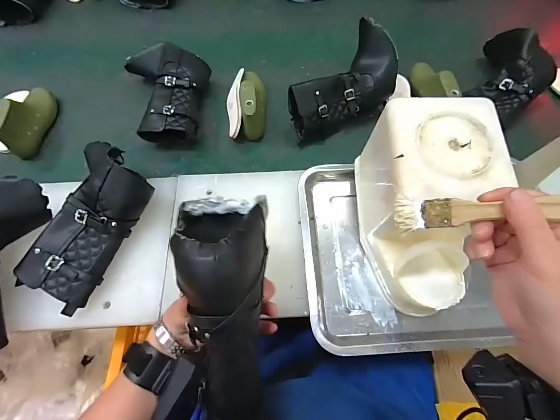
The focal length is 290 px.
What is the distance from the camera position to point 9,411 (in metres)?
0.702

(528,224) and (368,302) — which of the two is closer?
(528,224)

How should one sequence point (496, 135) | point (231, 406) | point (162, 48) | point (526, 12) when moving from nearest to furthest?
point (231, 406) < point (496, 135) < point (162, 48) < point (526, 12)

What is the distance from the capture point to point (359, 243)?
455mm

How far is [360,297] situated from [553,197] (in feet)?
0.882

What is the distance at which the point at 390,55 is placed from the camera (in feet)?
1.840

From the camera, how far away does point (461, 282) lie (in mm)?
371

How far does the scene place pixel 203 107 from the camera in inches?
25.03

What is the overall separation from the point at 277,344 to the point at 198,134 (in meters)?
0.438

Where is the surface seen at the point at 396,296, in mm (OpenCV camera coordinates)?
(157, 117, 392)

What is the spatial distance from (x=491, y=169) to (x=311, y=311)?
27.4 cm

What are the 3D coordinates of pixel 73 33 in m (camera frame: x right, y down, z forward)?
(-0.563, -0.482, 0.790)

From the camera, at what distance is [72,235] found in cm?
43.1

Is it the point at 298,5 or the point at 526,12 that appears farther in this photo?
the point at 526,12

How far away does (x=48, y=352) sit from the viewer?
68.1cm

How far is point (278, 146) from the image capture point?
602 millimetres

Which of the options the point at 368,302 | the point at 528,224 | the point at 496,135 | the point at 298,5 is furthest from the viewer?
the point at 298,5

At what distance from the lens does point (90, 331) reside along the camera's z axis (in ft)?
2.502

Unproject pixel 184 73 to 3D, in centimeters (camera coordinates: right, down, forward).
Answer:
(-19.9, -28.4, 60.3)

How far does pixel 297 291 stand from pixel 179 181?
28.1cm

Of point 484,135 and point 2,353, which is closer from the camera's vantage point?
point 484,135

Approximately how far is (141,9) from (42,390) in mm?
1002

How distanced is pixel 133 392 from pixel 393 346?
310 mm
